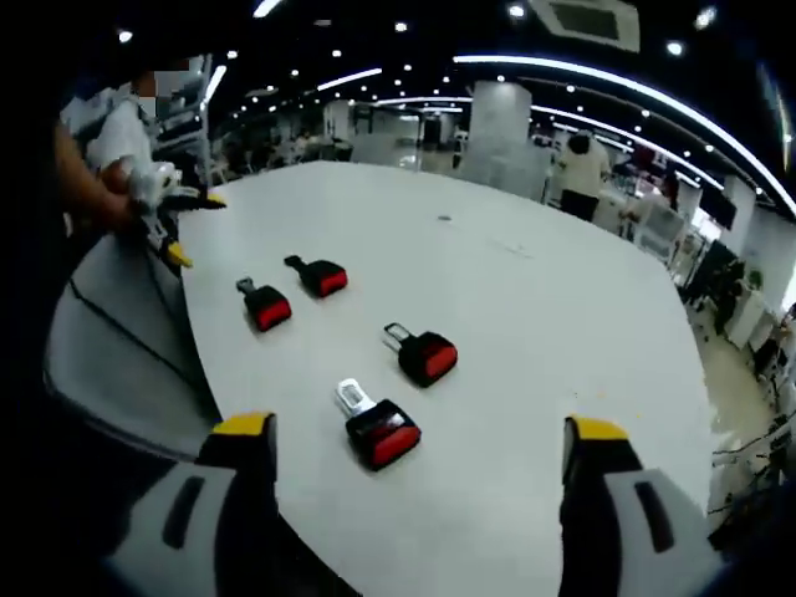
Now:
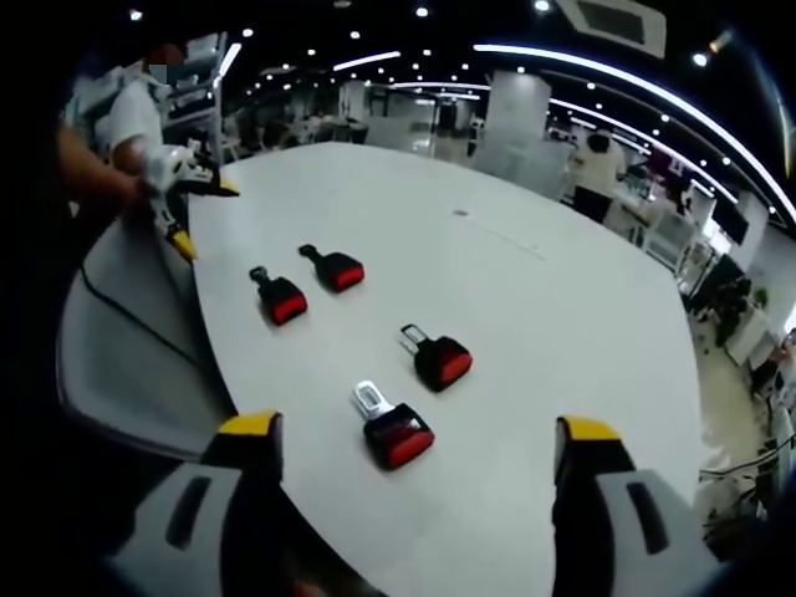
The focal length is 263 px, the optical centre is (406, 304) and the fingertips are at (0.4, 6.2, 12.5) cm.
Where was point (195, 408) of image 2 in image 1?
[181, 411]
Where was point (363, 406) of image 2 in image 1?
[346, 404]
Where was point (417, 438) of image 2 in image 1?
[401, 434]
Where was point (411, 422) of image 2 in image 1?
[394, 417]
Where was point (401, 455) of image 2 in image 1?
[385, 453]
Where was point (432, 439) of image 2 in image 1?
[418, 435]
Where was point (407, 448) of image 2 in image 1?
[391, 444]
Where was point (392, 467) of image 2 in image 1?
[376, 465]
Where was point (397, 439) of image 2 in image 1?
[381, 436]
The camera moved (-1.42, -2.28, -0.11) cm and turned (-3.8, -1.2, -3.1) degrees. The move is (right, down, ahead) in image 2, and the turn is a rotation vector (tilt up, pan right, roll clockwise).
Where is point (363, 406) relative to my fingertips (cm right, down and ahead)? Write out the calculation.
Same point in image 1: (346, 404)
Lens distortion: small
Corrected for the turn = (346, 404) rotated by (3.8, 1.2, 3.1) degrees = (348, 381)
Shift in y = 381 - 406 = -25 px
Pixels from centre = 381 - 304 = 77 px
Depth = (focal length × move down - pixels from centre × move ahead) / shift = (263 × (-2.28) - 77 × (-0.11)) / (-25) = (-599.64 - (-8.47)) / (-25) = -591.17 / (-25) = 23.6 cm
Right of the camera ≈ -4.1 cm
Down from the camera ≈ 9.8 cm
Offset = (right, down, depth) - fingertips = (-4.1, 9.8, 23.6) - (0.4, 6.2, 12.5) = (-4.5, 3.6, 11.1) cm
Would closing now pinch that exact spot? no
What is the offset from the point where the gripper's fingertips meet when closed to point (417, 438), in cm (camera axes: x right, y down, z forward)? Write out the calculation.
Same point in image 1: (401, 434)
Lens distortion: too large to triangulate
Depth ≈ 20.3 cm
Right of the camera ≈ 0.9 cm
Down from the camera ≈ 11.4 cm
Offset = (right, down, depth) - fingertips = (0.9, 11.4, 20.3) - (0.4, 6.2, 12.5) = (0.5, 5.2, 7.8) cm
Would closing now pinch that exact spot? no
